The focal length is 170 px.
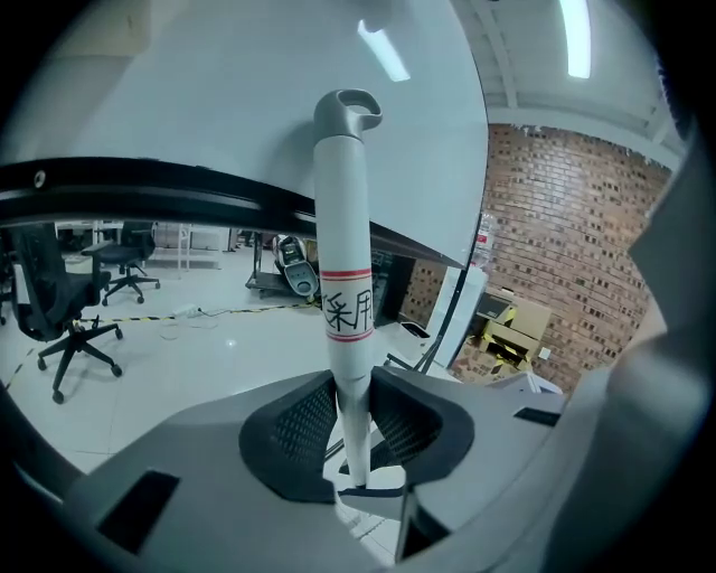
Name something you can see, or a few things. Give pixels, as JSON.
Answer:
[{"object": "brick wall", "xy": [571, 246]}, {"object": "broom handle", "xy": [342, 280]}]

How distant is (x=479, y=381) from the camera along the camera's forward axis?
1006mm

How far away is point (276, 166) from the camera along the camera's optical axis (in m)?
0.065

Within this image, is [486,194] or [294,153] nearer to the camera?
[294,153]

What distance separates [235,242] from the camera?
13.613 ft

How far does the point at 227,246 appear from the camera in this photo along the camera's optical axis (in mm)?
3600

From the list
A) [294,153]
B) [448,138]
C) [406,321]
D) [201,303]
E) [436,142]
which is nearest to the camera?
[294,153]

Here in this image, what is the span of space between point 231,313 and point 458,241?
1.709 m

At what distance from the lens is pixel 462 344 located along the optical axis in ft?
3.890

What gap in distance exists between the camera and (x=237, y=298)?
1.621m

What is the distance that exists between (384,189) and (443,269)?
1747 millimetres

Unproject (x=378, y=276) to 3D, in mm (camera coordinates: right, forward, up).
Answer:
(242, 1674, 49)

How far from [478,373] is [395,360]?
2.159 feet

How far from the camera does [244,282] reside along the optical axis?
2057mm

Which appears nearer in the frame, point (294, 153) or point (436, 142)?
point (294, 153)

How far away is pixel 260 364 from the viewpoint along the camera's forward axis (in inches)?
36.04

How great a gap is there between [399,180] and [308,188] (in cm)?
9.6

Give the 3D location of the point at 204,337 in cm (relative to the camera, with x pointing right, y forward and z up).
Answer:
(-107.0, 94.1, -39.8)
